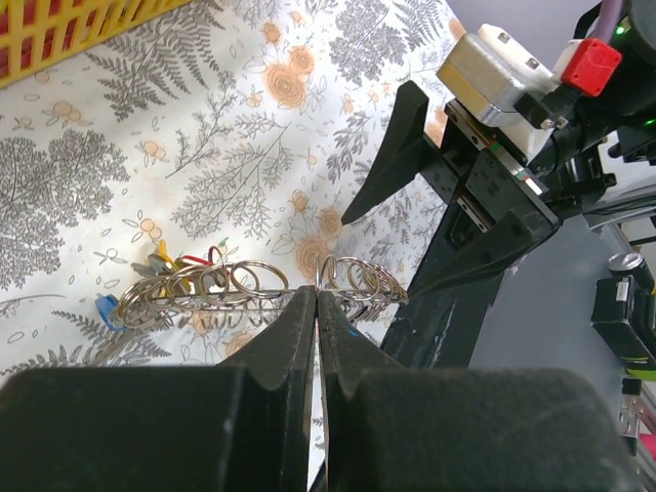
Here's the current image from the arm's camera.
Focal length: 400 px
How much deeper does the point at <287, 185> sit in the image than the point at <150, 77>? about 5.6 centimetres
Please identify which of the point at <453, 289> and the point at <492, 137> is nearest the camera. the point at <492, 137>
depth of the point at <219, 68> about 35.1 centimetres
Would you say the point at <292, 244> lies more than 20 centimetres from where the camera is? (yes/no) yes
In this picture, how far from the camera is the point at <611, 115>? about 24.4 centimetres
